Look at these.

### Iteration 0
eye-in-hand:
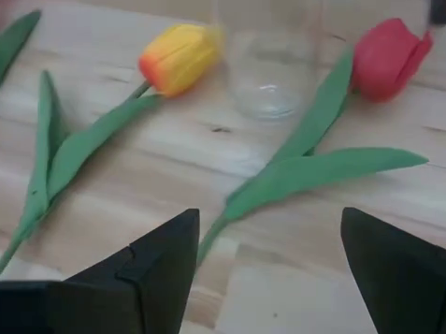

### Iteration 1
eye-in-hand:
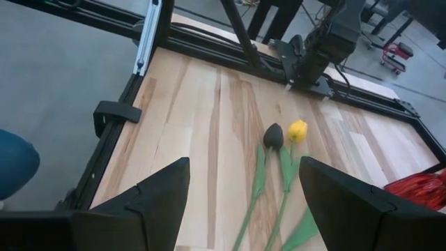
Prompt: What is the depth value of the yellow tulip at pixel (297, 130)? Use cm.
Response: 40.2 centimetres

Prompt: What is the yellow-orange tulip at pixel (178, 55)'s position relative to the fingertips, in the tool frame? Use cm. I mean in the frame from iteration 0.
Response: left: 4.5 centimetres; up: 5.5 centimetres; forward: 7.7 centimetres

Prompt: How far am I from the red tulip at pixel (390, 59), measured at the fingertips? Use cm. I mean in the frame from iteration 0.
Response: 9.8 centimetres

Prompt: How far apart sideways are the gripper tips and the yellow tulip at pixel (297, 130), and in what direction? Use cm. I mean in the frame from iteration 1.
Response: right: 12.0 centimetres

